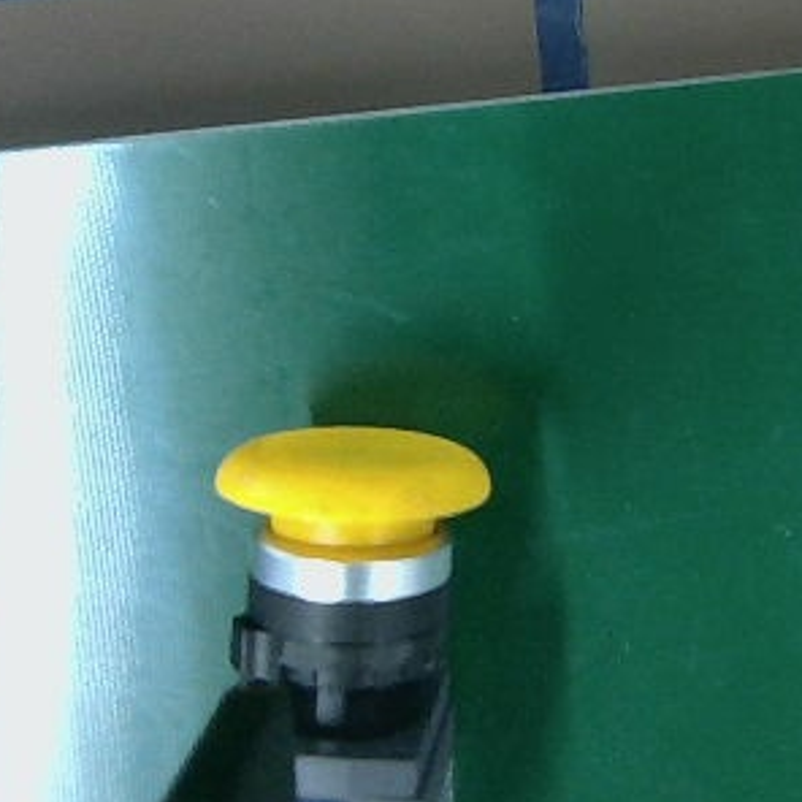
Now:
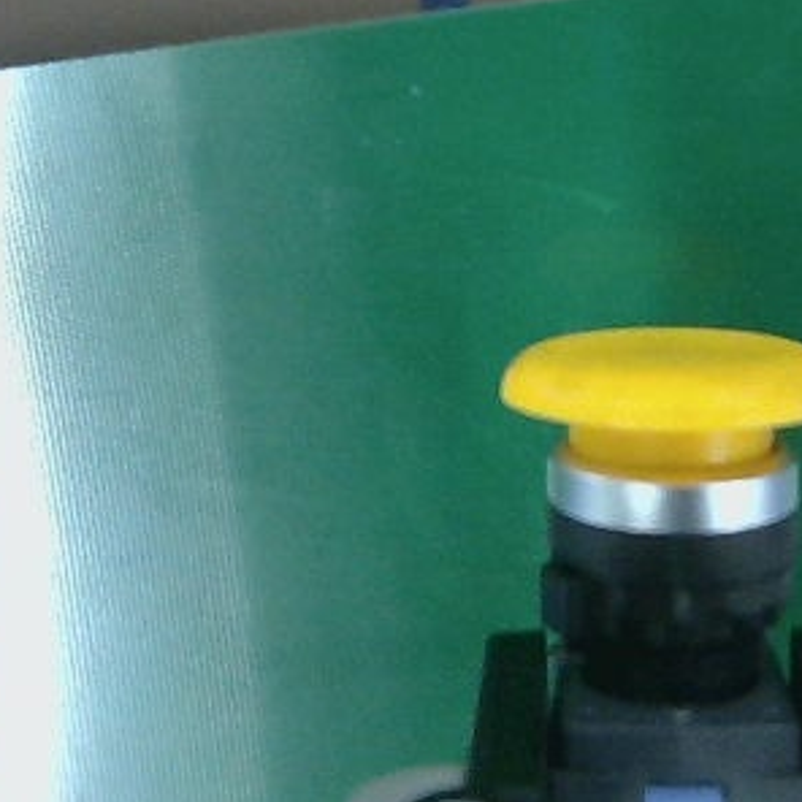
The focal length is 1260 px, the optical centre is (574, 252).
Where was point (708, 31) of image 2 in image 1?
out of view
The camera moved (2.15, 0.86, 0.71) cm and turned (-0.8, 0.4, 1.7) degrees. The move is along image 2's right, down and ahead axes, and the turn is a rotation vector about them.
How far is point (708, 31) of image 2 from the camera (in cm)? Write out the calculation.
Same point in image 1: out of view, so can't triangulate
Estimated depth: about 19.2 cm
